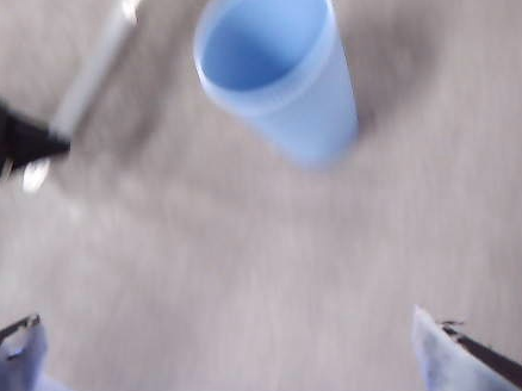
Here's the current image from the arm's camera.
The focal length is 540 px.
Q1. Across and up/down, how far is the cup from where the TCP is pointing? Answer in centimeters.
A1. 2.3 right and 5.1 up

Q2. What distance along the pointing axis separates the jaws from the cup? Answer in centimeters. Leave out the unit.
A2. 25.8

